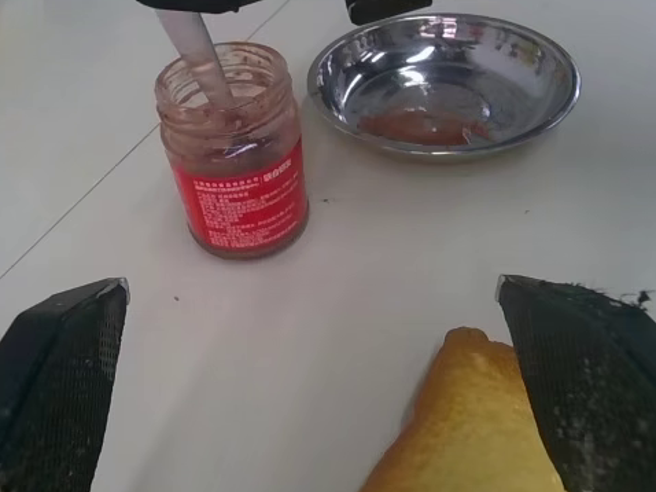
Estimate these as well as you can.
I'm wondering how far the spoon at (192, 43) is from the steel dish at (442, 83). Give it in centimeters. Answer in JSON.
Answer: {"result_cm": 19}
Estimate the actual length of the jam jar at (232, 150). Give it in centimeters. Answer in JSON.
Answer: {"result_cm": 9}
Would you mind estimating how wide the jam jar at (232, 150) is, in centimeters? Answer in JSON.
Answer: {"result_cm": 5}
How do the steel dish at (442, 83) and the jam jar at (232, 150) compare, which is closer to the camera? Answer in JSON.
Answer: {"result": "jam jar"}
